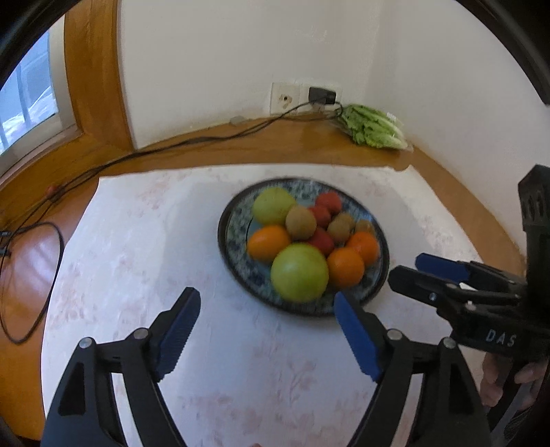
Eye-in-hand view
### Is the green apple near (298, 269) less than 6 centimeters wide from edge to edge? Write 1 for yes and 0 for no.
1

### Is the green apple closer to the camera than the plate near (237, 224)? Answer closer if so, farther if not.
Closer

